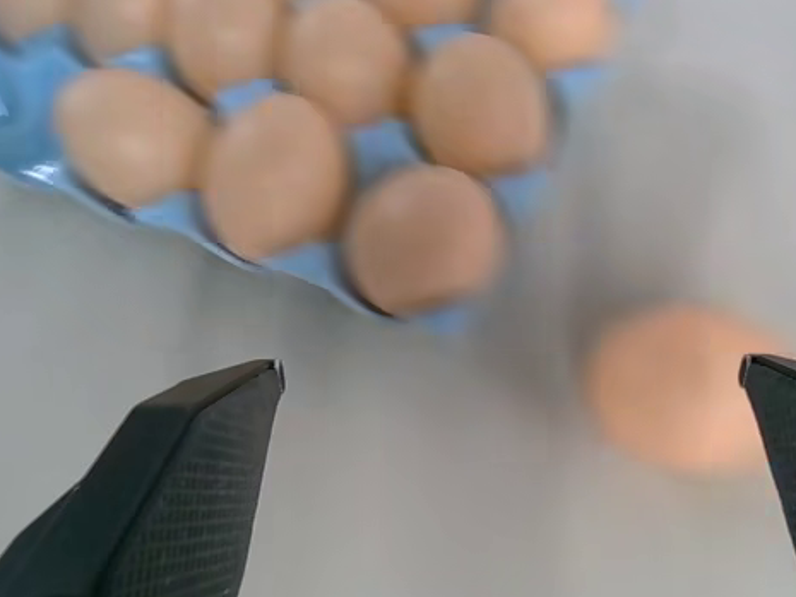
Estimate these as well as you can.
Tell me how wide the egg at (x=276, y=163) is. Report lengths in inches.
1.6 inches
